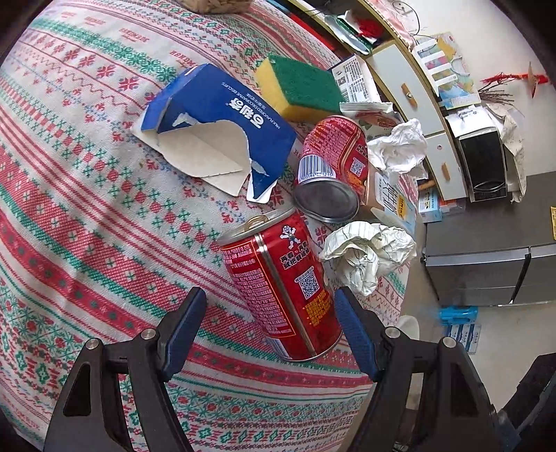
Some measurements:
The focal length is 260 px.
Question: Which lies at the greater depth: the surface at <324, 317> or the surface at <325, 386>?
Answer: surface at <325, 386>

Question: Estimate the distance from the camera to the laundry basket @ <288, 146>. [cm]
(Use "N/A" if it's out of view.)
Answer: N/A

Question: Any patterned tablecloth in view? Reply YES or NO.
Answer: YES

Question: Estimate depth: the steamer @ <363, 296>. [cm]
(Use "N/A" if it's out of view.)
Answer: N/A

